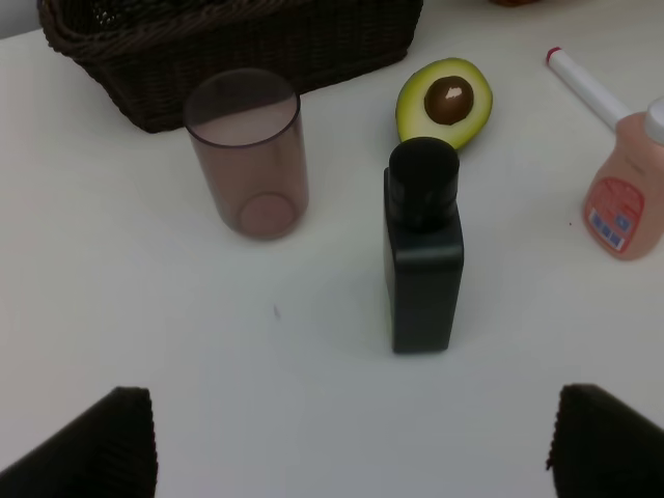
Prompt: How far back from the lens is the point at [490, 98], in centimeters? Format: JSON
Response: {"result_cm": 46.1}

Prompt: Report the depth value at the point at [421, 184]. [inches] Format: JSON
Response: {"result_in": 10.9}

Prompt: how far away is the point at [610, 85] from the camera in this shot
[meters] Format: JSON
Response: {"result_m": 0.525}

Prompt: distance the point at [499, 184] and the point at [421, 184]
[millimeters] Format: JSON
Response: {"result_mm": 204}

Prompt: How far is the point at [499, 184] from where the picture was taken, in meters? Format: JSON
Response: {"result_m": 0.462}

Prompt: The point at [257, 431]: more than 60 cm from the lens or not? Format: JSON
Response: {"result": false}

